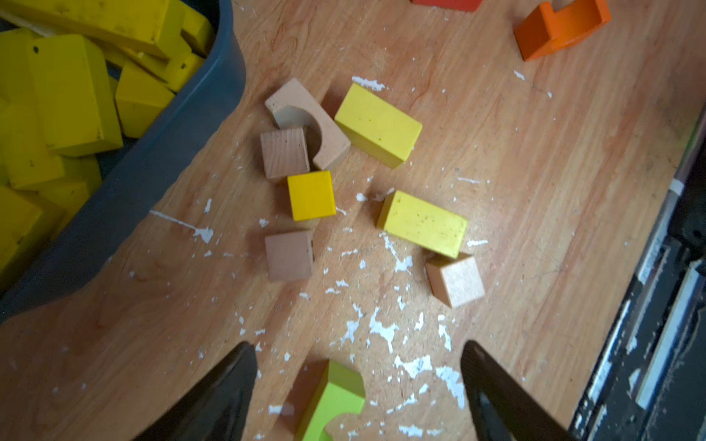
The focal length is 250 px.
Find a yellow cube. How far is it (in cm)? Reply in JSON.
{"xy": [312, 201], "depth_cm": 17.0}
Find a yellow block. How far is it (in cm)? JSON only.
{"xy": [383, 132], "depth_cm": 17.7}
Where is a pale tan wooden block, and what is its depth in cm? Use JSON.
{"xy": [295, 109], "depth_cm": 17.4}
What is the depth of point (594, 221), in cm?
22.7
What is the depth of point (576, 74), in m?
0.232
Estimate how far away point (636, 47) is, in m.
0.241
